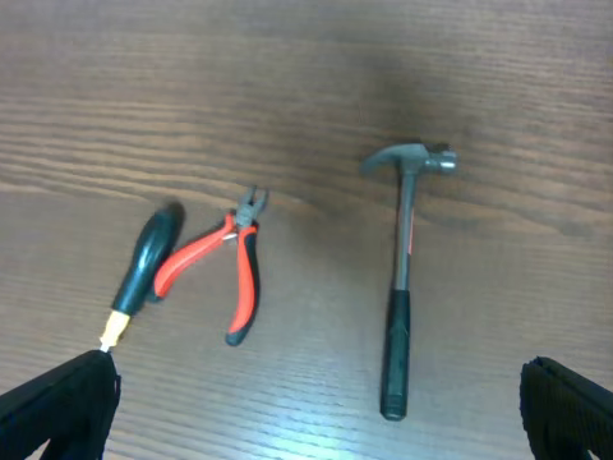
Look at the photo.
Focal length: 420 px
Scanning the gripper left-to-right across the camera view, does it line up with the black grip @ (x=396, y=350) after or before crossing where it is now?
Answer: After
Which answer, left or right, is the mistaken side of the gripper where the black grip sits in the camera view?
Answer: Left
